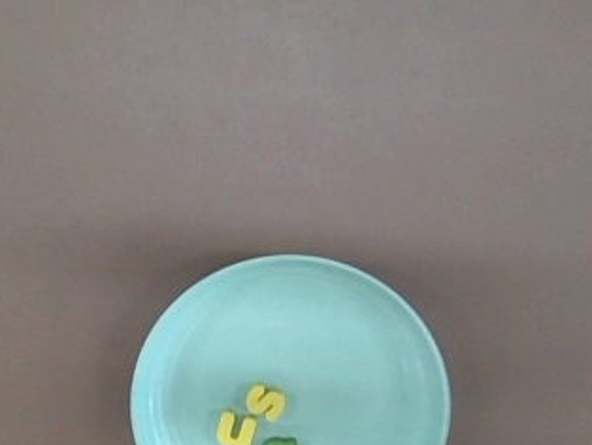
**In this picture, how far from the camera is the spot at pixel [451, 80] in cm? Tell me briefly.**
Around 44.6 centimetres.

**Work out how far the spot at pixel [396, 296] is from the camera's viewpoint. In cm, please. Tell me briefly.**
It's 43.4 centimetres away.

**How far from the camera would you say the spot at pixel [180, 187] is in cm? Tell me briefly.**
Maybe 44.9 centimetres.

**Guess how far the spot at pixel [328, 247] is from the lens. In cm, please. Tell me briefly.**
I'd estimate 45.5 centimetres.

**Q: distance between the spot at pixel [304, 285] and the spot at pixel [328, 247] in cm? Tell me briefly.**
Best guess: 2.8 centimetres.

